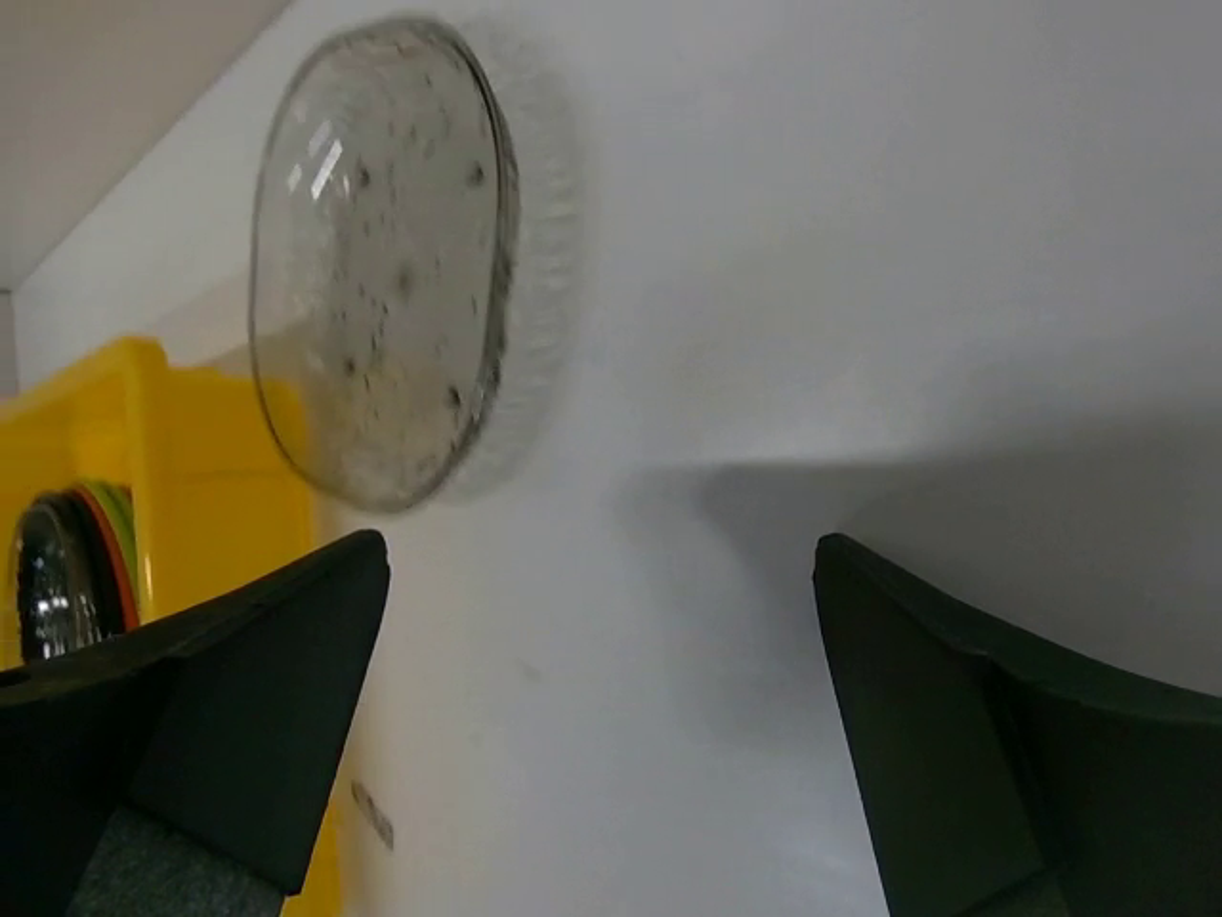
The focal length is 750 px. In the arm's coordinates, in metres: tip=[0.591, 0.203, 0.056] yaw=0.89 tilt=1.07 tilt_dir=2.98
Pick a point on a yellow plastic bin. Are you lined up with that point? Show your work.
Yellow plastic bin: at (146, 425)
Where the gripper would land, going straight down: (691, 536)
Offset right in the image: about -0.173 m
Offset up in the image: about 0.027 m
Image right, in the arm's axes = (cos(yaw), sin(yaw)) = (cos(0.89), sin(0.89)) = (0.629, 0.777)
Image up, in the arm's axes = (-sin(yaw), cos(yaw)) = (-0.777, 0.629)
Move = offset right * image right + offset up * image up = -0.173 * (0.629, 0.777) + 0.027 * (-0.777, 0.629) = (-0.130, -0.117) m
Goal = tip + move = (0.591, 0.203) + (-0.130, -0.117) = (0.461, 0.086) m
Distance to move = sqrt((-0.130)^2 + (-0.117)^2) = 0.175 m
Lined up (within 0.02 m)? 0.175 >= 0.02, so no
